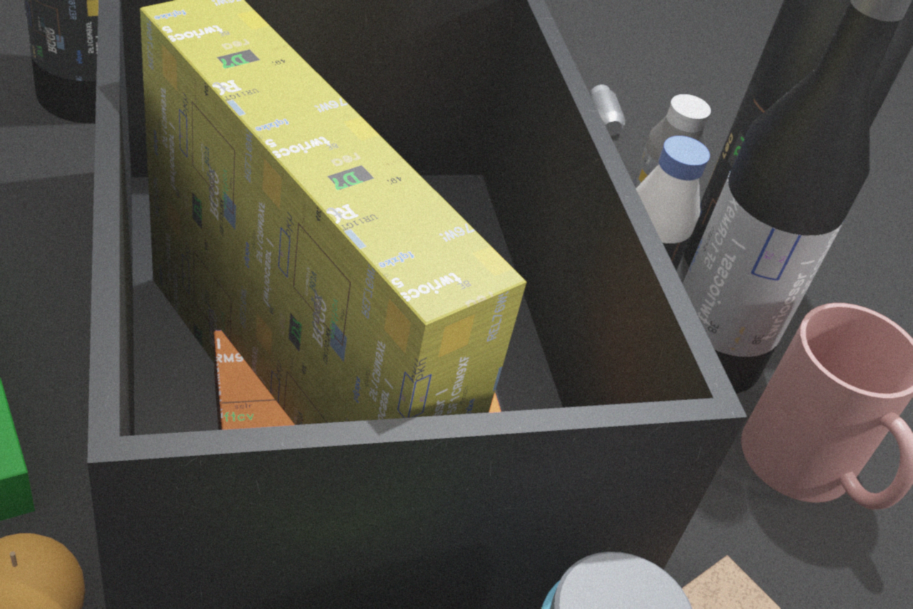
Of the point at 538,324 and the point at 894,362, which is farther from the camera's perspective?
the point at 538,324

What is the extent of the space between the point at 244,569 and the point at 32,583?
103mm

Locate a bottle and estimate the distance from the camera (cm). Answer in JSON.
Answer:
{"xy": [789, 196], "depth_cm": 65.0}

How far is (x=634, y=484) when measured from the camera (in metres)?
0.550

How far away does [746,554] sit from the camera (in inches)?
26.74

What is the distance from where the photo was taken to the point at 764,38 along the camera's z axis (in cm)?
114.2

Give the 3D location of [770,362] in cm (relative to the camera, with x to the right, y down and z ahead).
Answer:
(22.9, 4.2, 80.3)

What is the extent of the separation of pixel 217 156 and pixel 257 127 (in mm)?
52

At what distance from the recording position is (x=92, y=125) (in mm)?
869

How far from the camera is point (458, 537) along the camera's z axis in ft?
1.811

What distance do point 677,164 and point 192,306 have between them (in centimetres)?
32.5

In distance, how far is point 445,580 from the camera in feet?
1.905

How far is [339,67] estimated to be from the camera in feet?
2.614

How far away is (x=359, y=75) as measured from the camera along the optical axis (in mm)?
806

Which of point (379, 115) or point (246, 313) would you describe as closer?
point (246, 313)

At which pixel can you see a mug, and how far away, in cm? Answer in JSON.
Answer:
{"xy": [830, 416], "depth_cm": 66.2}

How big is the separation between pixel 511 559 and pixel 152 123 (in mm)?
329

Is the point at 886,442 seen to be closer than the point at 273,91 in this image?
No

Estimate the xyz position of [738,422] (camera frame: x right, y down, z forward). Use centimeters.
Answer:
(13.5, 5.7, 52.9)
